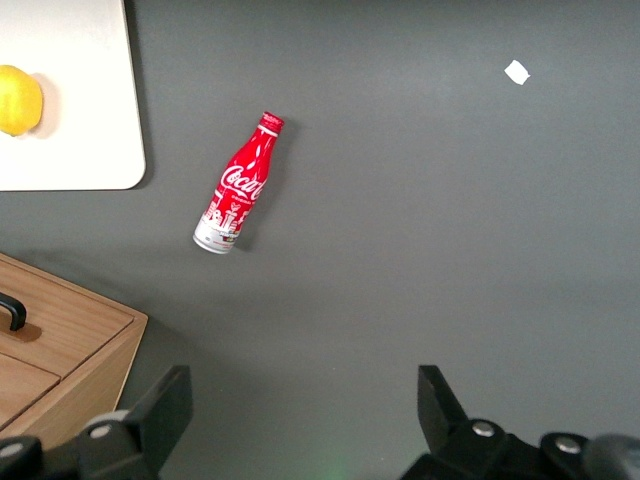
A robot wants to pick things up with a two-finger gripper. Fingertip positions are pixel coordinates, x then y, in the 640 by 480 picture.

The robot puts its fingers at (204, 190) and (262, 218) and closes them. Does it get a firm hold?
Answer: Yes

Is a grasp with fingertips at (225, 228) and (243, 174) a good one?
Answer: No

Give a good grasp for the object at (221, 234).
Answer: [[219, 170], [268, 196]]

